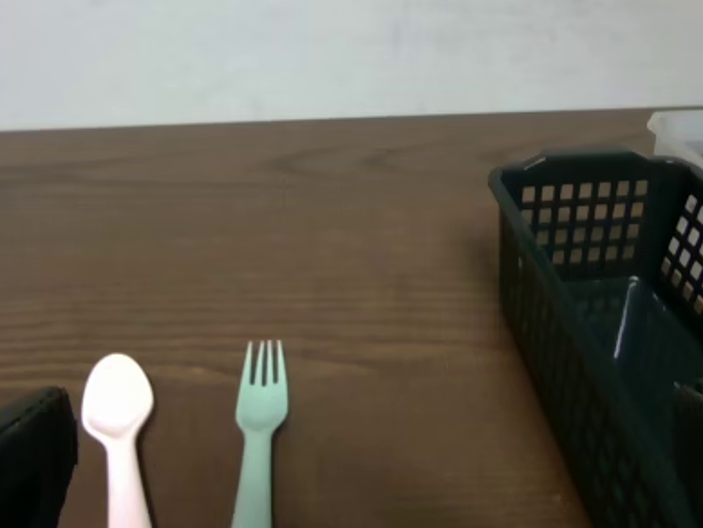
Find: distance between gripper tips and the black basket at (662,293). -> Roughly 32.0cm
To point the jaws dead-on at the fork at (261,413), how much should they move horizontally and vertically in the end effector's frame? -> Left by 6.5cm; down by 14.9cm
The white spoon at (120,395): nearer than 60cm to the end effector's fingertips? -> Yes
What depth does the camera see the fork at (261,413) at? -> Roughly 29.1cm
